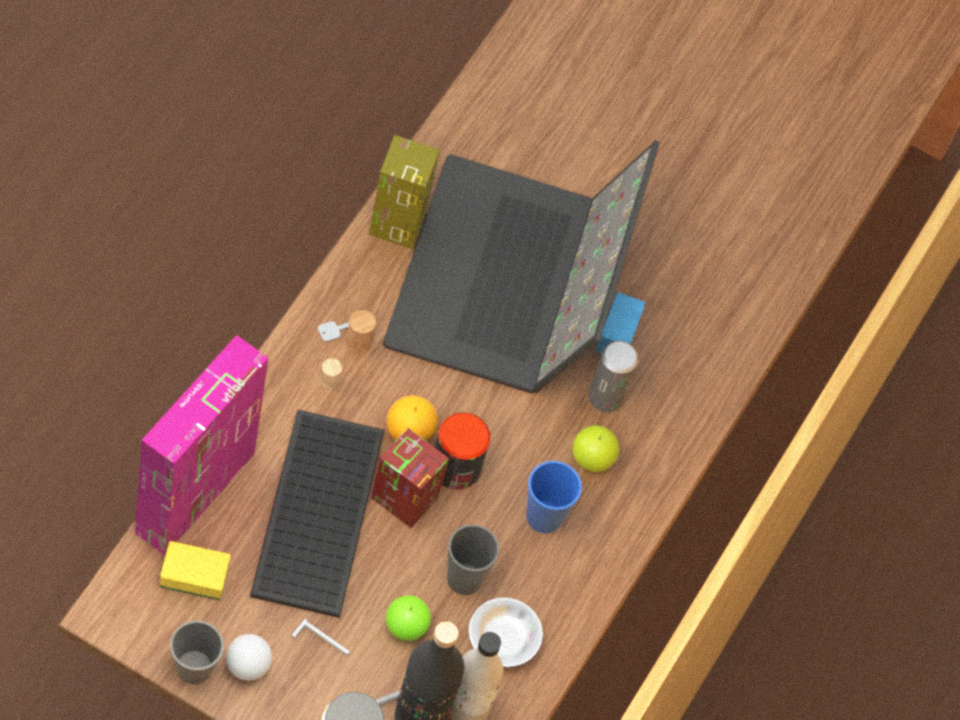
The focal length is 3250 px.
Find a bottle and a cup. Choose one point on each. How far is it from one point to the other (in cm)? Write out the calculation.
Bottle: pixel (432, 678), depth ≈ 433.2 cm
Cup: pixel (470, 558), depth ≈ 462.5 cm
Difference in the image plane ≈ 15.0 cm
Depth difference = 462.5 - 433.2 = 29.3 cm
Distance = sqrt(difference in the image plane^2 + depth difference^2) = sqrt(15.0^2 + 29.3^2) = 32.9 cm
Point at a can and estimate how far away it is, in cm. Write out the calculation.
Location: (463, 449)
Opposite edges: (436, 444), (484, 457)
Apparent span = sqrt((484 - 436)^2 + (457 - 444)^2) = 50 px
Actual span ≈ 7.1 cm
Depth = focal length * actual span / apparent span = 3250 * 7.1 / 50 = 461.5 cm
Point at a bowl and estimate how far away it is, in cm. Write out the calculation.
Location: (510, 627)
Opposite edges: (476, 611), (537, 649)
Apparent span = sqrt((537 - 476)^2 + (649 - 611)^2) = 72 px
Actual span ≈ 10.2 cm
Depth = focal length * actual span / apparent span = 3250 * 10.2 / 72 = 460.4 cm
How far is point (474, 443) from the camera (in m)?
4.61
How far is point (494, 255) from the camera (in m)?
4.87
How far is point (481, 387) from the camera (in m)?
4.78
